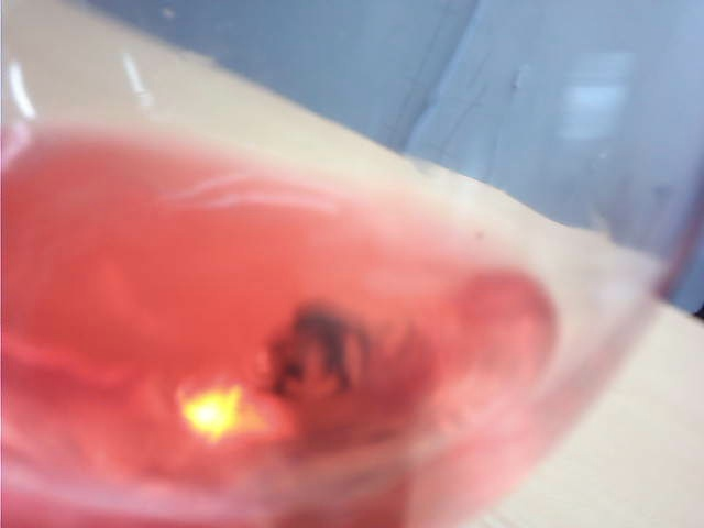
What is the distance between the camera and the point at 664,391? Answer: ~366 mm
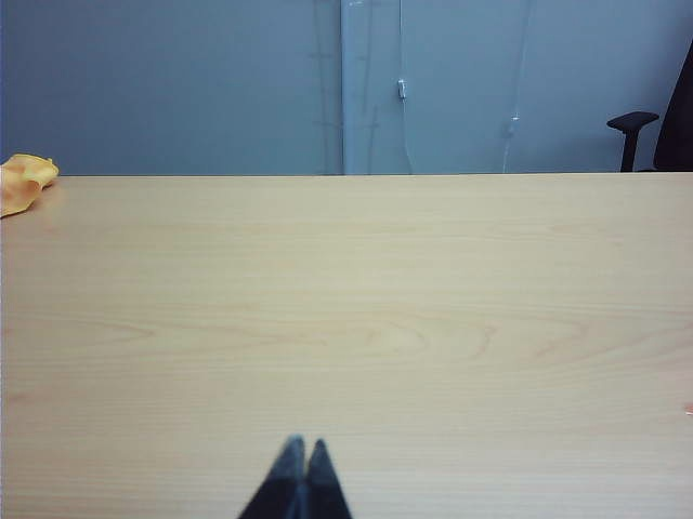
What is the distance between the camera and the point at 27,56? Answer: ~1607 mm
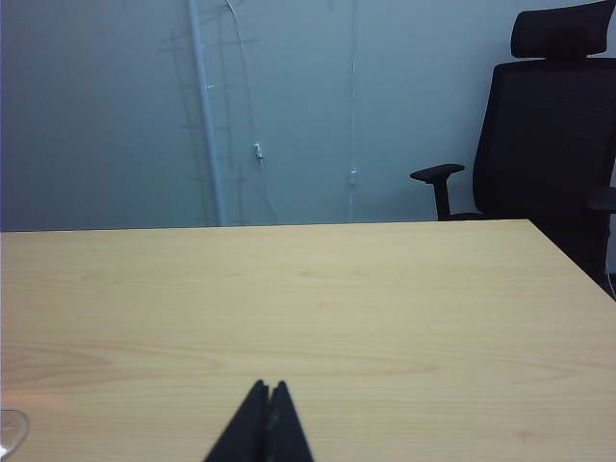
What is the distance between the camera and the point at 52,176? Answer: ~1918 mm
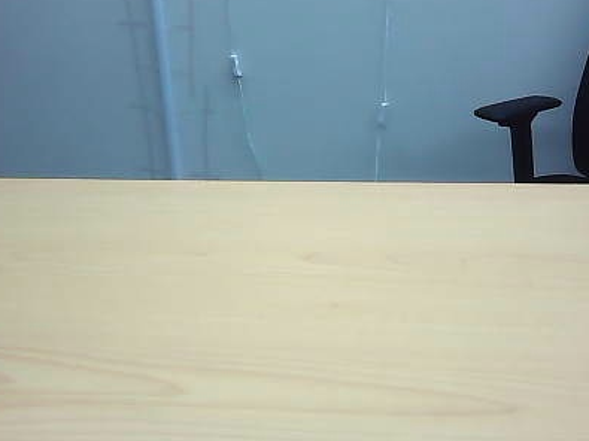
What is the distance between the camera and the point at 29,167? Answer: ~1991 mm
